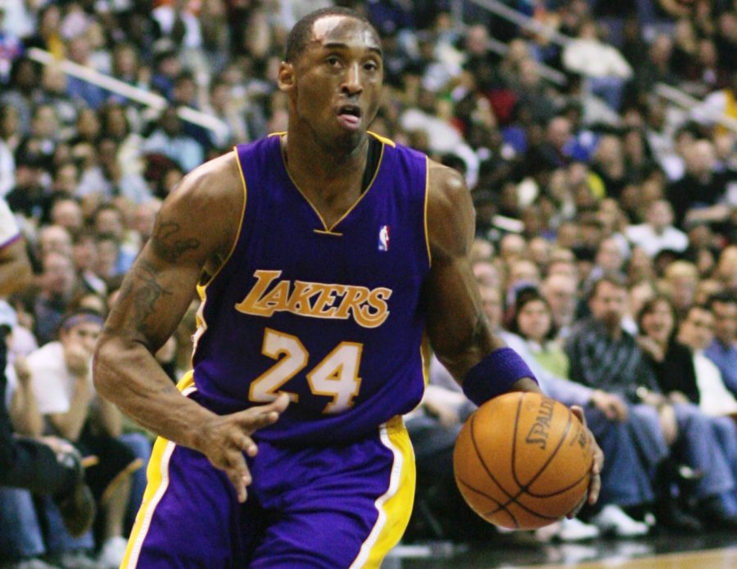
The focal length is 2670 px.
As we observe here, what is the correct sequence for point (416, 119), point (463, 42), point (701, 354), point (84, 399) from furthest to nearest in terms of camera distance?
point (463, 42)
point (416, 119)
point (701, 354)
point (84, 399)

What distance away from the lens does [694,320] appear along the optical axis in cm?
1808

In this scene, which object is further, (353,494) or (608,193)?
(608,193)

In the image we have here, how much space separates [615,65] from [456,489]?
1777 cm

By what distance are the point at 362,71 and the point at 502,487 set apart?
3.80 feet

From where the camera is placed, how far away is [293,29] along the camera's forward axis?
21.7 feet

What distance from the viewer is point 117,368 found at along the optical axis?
622 cm

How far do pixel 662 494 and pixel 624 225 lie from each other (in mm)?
7712

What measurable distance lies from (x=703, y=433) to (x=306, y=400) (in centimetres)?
1000

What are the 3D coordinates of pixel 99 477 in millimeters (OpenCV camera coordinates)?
(-1278, 918, 12680)

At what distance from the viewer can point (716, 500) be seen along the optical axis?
1622 cm

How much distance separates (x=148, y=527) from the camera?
6187mm

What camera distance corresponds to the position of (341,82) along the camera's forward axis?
20.9 ft

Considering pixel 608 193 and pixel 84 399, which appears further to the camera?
pixel 608 193

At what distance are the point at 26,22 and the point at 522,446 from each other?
1713 centimetres

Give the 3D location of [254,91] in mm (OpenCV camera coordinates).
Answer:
(-1029, -1741, 24047)

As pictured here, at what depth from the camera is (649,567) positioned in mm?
12852

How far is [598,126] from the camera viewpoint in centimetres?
2883

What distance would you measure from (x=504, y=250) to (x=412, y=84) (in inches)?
260

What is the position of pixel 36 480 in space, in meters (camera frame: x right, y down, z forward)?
(-1.35, 0.80, 10.87)

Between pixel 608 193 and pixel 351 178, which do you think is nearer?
pixel 351 178

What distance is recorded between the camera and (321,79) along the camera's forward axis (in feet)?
21.0

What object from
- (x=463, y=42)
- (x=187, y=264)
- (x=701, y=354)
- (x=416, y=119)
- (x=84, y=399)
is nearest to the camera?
(x=187, y=264)
